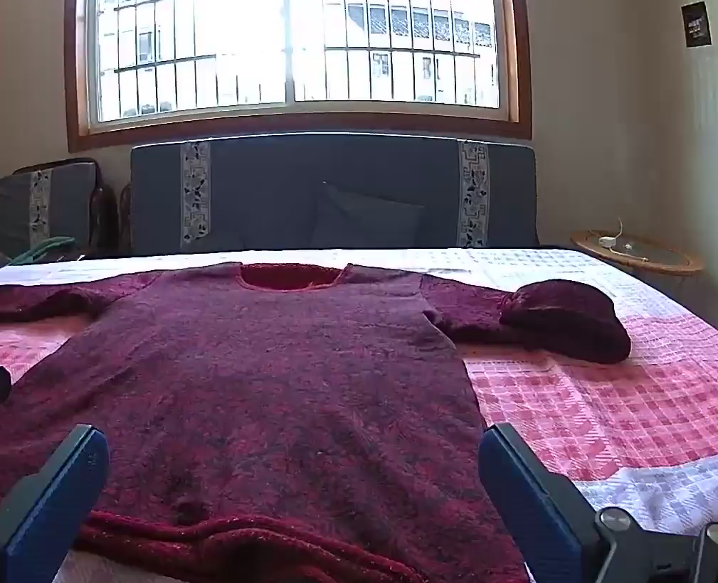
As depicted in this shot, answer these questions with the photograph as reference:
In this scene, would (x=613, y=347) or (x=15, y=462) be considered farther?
(x=613, y=347)

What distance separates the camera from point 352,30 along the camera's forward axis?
1600mm

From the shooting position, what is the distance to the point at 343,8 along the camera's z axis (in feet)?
5.13

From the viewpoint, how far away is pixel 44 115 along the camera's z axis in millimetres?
1489

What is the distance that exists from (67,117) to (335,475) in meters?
1.98

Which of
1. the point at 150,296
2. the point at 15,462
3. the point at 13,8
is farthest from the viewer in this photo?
the point at 13,8

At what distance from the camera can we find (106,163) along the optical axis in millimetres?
1599

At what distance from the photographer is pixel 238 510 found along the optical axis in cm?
19.0

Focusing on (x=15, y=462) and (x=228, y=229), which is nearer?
(x=15, y=462)

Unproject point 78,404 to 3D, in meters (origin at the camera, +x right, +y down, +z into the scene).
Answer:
(-0.210, 0.086, 0.279)

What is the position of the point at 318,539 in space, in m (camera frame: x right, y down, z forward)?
(-0.015, 0.113, 0.179)

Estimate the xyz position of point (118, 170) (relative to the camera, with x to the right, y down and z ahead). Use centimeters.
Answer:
(-99.4, -52.2, 161.5)

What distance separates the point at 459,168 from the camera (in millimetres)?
1408

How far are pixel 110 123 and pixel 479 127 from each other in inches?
61.34

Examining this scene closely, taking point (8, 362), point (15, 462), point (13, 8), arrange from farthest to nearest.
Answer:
1. point (13, 8)
2. point (8, 362)
3. point (15, 462)

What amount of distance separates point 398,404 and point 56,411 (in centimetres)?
26.0

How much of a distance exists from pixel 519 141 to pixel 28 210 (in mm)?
1968

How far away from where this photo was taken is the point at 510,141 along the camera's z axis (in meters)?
1.51

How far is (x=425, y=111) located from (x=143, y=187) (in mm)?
1108

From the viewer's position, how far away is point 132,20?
158.6 centimetres

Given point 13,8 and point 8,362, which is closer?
point 8,362

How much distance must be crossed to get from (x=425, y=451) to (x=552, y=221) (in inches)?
59.21

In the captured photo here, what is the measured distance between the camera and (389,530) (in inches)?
7.80
